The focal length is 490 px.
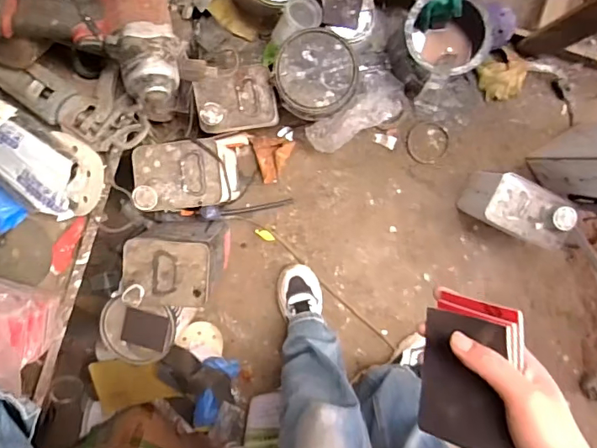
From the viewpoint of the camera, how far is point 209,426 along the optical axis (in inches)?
46.80

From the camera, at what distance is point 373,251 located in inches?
47.23

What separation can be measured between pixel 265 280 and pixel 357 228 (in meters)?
0.259

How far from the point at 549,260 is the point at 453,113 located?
41.9cm

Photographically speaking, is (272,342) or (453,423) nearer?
(453,423)

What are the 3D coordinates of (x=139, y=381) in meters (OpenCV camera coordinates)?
(-0.390, 0.380, 1.199)

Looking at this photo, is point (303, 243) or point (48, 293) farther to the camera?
point (303, 243)

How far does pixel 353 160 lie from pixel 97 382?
808 millimetres

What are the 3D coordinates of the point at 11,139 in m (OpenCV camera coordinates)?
(-0.369, -0.109, 0.596)

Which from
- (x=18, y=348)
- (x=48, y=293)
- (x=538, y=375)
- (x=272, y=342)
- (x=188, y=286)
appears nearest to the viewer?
(x=538, y=375)

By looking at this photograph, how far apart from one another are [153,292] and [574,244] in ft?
2.956

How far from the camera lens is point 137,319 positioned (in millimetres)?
1018

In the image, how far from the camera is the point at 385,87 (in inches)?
42.73

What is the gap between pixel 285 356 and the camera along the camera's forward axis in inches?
43.82

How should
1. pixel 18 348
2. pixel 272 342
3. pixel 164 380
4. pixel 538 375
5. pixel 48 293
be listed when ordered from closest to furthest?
pixel 538 375 → pixel 18 348 → pixel 48 293 → pixel 164 380 → pixel 272 342

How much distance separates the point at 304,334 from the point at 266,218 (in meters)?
0.284

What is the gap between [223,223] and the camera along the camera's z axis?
1.177m

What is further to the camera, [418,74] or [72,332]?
[72,332]

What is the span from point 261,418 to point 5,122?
795 millimetres

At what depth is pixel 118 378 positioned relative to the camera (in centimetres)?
118.0

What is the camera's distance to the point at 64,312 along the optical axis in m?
0.694

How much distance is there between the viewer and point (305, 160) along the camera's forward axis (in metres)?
1.157

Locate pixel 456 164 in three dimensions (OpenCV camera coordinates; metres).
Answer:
(0.372, -0.144, 1.178)
